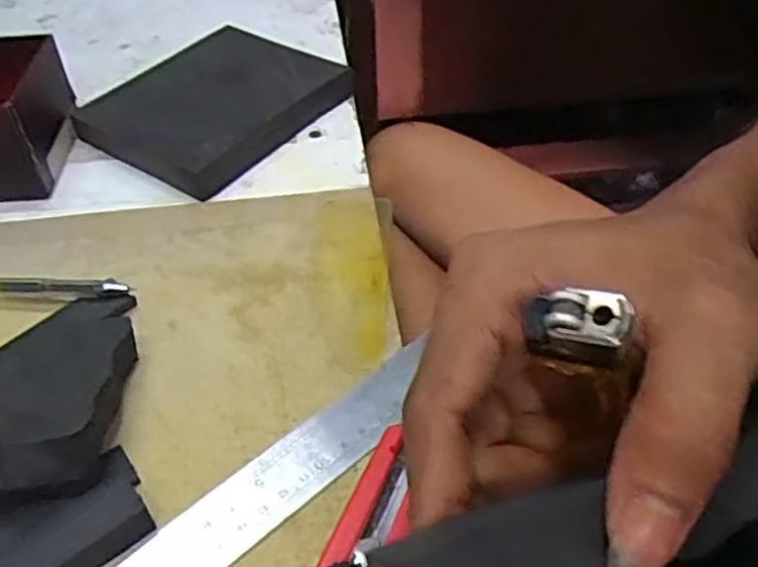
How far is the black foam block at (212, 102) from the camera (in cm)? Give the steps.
Endpoints: (73, 123), (350, 73)
Actual span ≈ 18.6 cm
Span in the image = sqrt((350 - 73)^2 + (123 - 73)^2) = 281 px
Focal length ≈ 740 px
Depth = focal length * actual span / span in the image = 740 * 18.6 / 281 = 49.0 cm
